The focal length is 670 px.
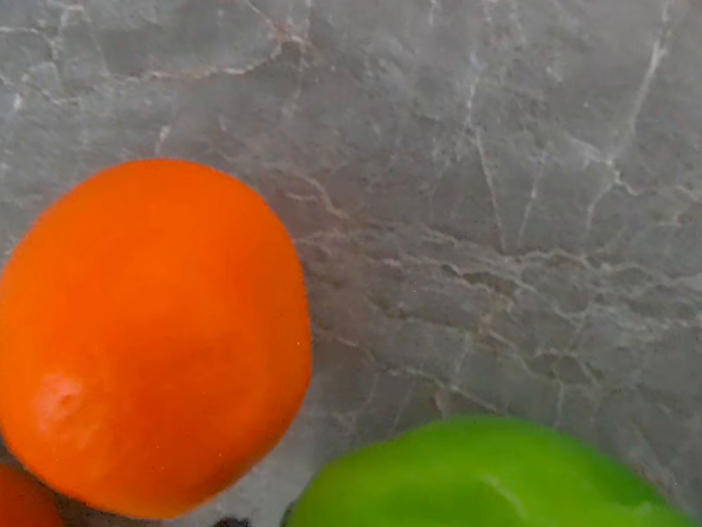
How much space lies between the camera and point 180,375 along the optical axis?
95 mm

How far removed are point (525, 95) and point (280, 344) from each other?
2.17 inches

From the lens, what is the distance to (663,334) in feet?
0.351

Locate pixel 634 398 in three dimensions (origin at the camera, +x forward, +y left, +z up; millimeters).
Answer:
(109, -48, -22)

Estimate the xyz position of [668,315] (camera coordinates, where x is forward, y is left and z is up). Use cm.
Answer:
(10.7, -5.4, -0.9)

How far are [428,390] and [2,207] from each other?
82mm

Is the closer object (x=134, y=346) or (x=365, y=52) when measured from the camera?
(x=134, y=346)

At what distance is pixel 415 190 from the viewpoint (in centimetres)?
11.7

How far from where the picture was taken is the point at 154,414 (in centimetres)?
9.5

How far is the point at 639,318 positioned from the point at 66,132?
107 mm

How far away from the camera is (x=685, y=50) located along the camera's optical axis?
0.104m

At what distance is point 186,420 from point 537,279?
56 millimetres

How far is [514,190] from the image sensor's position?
0.113 m

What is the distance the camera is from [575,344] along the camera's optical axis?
0.111m

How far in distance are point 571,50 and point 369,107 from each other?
1.46 inches

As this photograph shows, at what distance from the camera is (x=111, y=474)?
98mm

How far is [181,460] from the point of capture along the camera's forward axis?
9.7 cm

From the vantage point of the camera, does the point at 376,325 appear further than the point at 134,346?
Yes

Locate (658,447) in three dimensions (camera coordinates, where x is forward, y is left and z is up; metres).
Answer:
(0.108, -0.052, -0.029)

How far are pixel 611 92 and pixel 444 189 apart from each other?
0.110 ft
